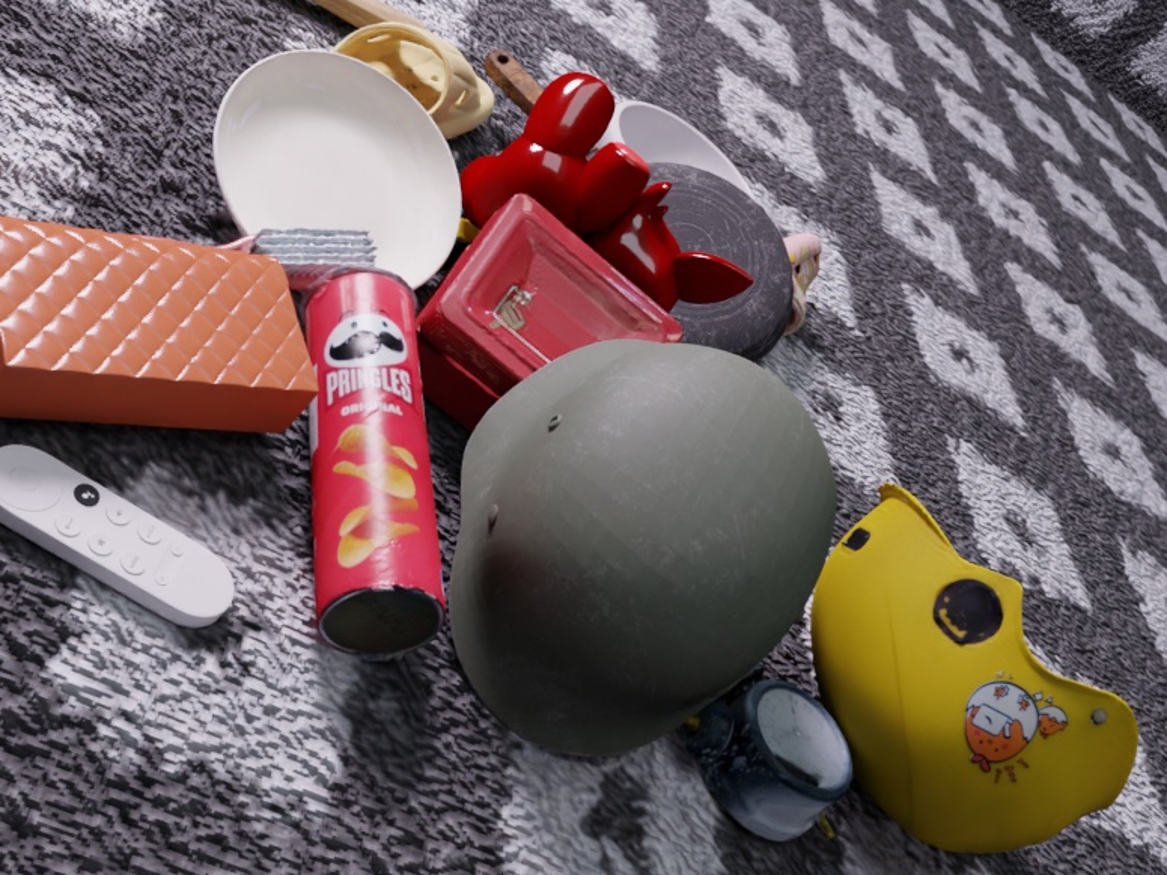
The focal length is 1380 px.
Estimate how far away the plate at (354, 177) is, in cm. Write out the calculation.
Edge pixels: (215, 118), (461, 199)
Real size across the view ≈ 17.6 cm
Size in pixels = √((461 − 215)² + (199 − 118)²) = 259 px
Distance = focal length × real size ÷ size in pixels = 1380 × 17.6 ÷ 259 = 93.8 cm
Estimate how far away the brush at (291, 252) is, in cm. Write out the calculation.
Edge pixels: (217, 246), (376, 246)
Real size across the view ≈ 9.7 cm
Size in pixels = 376 − 217 = 159 px
Distance = focal length × real size ÷ size in pixels = 1380 × 9.7 ÷ 159 = 84.2 cm
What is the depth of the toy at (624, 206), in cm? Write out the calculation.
Edge pixels: (557, 78), (724, 300)
Real size across the view ≈ 20.2 cm
Size in pixels = √((724 − 557)² + (300 − 78)²) = 278 px
Distance = focal length × real size ÷ size in pixels = 1380 × 20.2 ÷ 278 = 100.3 cm
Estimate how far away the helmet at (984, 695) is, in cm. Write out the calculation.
Edge pixels: (840, 539), (1107, 807)
Real size across the view ≈ 24.5 cm
Size in pixels = √((1107 − 840)² + (807 − 539)²) = 378 px
Distance = focal length × real size ÷ size in pixels = 1380 × 24.5 ÷ 378 = 89.4 cm
